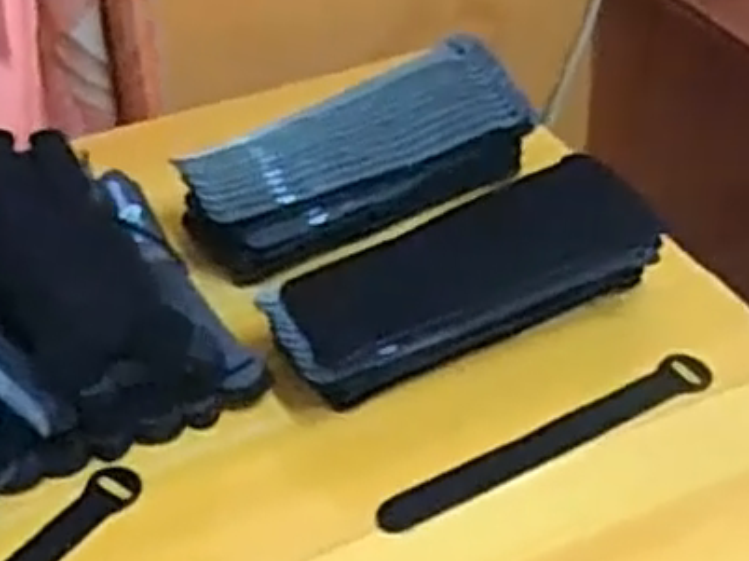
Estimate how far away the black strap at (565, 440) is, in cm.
60.7
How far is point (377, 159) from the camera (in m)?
0.677
